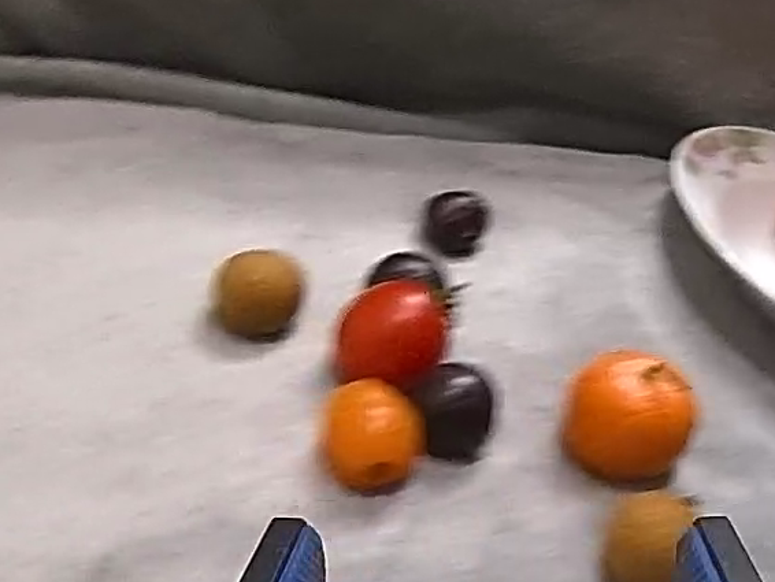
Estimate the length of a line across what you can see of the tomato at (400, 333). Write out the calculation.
Physical size ≈ 3.0 cm
Opposite edges: (337, 333), (447, 333)
Size in the image = 447 - 337 = 110 px
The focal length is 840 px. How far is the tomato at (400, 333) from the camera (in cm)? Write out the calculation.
Distance = focal length * physical size / size in the image = 840 * 3.0 / 110 = 22.9 cm
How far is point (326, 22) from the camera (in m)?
0.323
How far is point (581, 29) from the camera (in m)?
0.344
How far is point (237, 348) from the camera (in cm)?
23.4
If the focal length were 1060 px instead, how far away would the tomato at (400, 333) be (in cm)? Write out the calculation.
Distance = focal length * physical size / size in the image = 1060 * 3.0 / 110 = 28.9 cm
